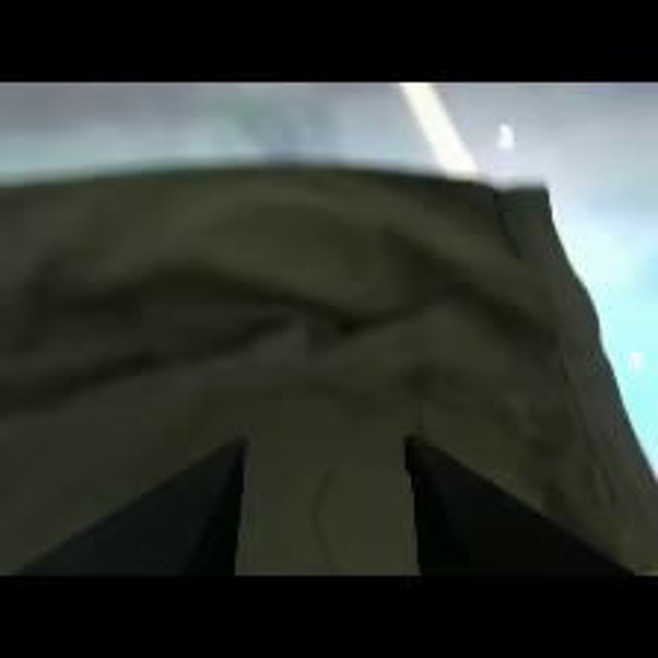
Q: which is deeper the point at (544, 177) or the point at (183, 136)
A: point at (544, 177)
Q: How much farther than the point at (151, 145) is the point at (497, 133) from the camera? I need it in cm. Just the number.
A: 9.2
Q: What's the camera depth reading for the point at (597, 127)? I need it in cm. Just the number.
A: 61.0
